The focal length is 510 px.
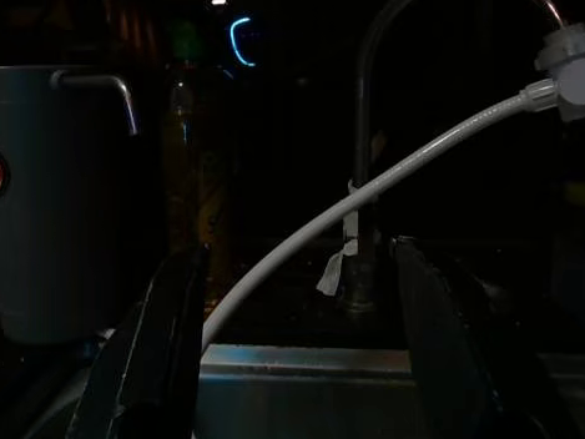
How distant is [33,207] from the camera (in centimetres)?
40.4

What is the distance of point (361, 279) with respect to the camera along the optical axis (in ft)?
1.500

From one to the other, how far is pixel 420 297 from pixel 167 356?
0.047 m

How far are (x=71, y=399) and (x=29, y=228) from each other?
0.480ft

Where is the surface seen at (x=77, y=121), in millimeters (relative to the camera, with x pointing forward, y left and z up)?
(401, 175, 80)

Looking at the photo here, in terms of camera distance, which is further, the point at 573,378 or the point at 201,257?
the point at 573,378

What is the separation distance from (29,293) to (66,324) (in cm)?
4.3

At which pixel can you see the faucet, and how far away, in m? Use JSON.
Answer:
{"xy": [364, 90], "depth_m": 0.437}

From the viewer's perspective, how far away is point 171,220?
0.467 m

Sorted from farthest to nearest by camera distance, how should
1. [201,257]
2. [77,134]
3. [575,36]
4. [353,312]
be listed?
[353,312] → [77,134] → [575,36] → [201,257]

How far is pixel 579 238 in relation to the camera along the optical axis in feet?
1.540

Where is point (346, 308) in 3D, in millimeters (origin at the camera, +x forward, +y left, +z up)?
(503, -52, -85)

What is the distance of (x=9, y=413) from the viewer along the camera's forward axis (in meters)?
0.376

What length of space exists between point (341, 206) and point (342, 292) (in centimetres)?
15.8

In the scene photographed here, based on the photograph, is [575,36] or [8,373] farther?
[8,373]

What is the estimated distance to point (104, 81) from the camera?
350 millimetres

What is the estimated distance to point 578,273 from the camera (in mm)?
475

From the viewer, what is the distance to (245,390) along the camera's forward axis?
0.455 metres
